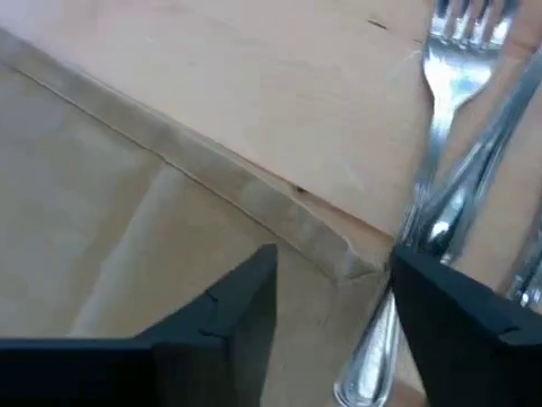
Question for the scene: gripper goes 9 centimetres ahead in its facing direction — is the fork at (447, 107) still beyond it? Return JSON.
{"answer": false}

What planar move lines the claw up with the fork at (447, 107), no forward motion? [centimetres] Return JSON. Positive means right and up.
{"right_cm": 4.1, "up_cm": 4.1}

